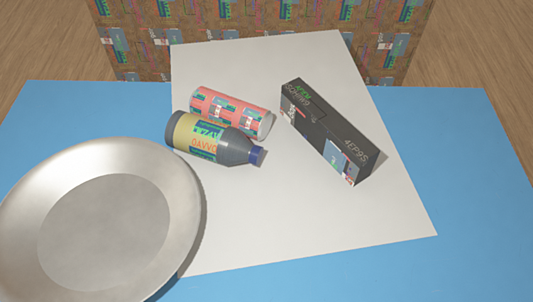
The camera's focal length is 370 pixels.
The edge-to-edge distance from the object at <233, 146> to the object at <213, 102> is 7 mm.
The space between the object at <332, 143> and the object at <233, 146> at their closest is 82 mm.
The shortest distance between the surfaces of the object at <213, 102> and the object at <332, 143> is 29 mm.
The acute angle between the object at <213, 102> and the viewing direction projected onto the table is 65°.
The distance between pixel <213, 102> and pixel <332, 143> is 200 mm.
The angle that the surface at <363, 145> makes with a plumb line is 90°.
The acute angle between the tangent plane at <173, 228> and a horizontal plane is 28°.
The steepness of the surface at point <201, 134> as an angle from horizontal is 27°.
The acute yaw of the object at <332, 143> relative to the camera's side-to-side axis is 55°.
